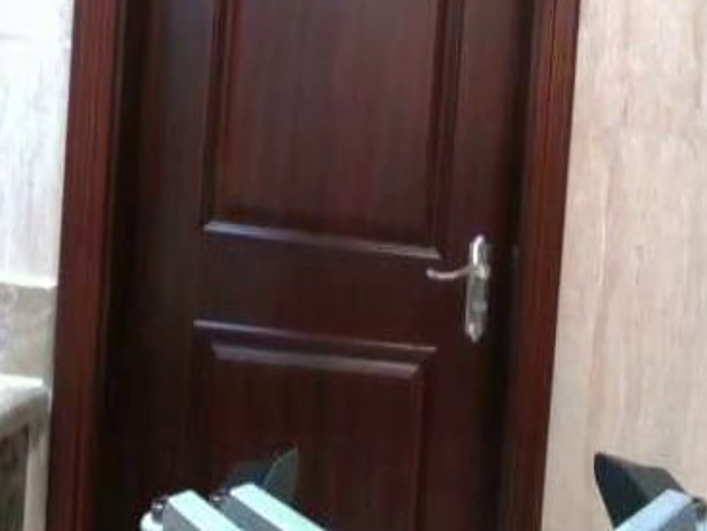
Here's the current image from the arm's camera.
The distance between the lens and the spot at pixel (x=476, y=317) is 112.4 cm.
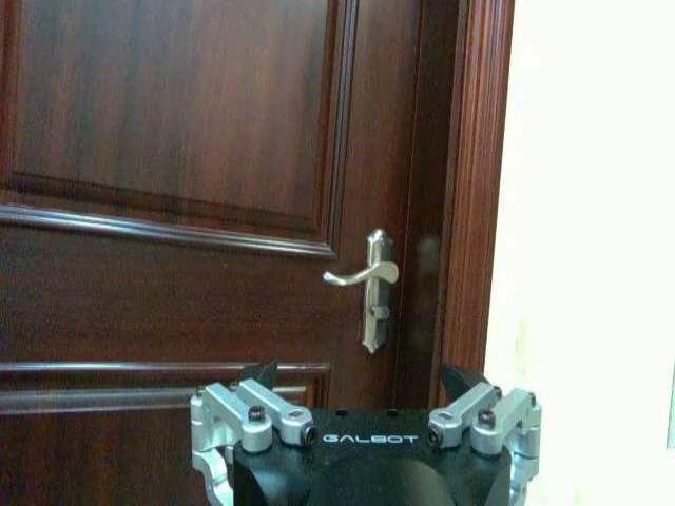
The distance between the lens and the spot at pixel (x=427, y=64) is 53.2 cm.
